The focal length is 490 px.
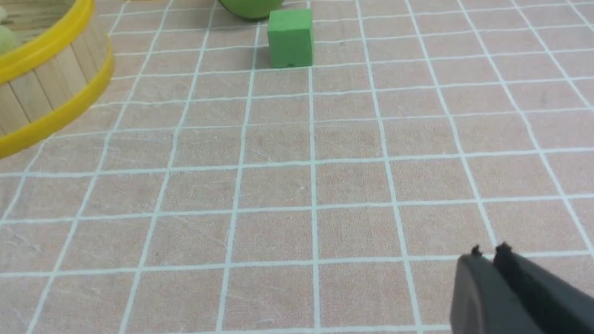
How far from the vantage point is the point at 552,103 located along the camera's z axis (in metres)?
0.35

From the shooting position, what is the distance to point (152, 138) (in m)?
0.35

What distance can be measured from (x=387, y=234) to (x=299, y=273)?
5.5cm

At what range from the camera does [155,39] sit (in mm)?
462

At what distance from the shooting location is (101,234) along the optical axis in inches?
11.52

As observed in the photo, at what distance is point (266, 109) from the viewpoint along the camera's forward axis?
37.0 centimetres

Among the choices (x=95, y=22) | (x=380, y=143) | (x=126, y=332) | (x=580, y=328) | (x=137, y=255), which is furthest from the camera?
(x=95, y=22)

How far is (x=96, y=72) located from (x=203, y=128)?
0.356ft

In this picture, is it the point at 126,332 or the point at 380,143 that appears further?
the point at 380,143

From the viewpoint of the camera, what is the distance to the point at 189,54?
0.44m

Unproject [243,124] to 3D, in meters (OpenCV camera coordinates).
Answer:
(-0.039, -0.031, 0.359)

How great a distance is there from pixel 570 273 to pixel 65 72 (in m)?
0.35

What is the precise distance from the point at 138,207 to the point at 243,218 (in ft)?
0.22

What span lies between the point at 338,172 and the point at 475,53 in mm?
177

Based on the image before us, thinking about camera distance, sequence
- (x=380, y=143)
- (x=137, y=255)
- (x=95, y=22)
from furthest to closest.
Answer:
1. (x=95, y=22)
2. (x=380, y=143)
3. (x=137, y=255)

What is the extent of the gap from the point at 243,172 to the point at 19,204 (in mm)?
145

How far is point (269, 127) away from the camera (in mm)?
355

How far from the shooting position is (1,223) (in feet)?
1.00

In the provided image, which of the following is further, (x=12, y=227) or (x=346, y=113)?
(x=346, y=113)

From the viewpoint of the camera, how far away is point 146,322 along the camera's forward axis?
24.8 cm

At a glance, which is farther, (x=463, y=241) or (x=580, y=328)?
(x=463, y=241)

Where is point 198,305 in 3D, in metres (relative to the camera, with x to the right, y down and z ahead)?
(-0.050, 0.071, 0.252)

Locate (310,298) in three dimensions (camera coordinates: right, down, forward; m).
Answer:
(0.007, 0.067, 0.250)
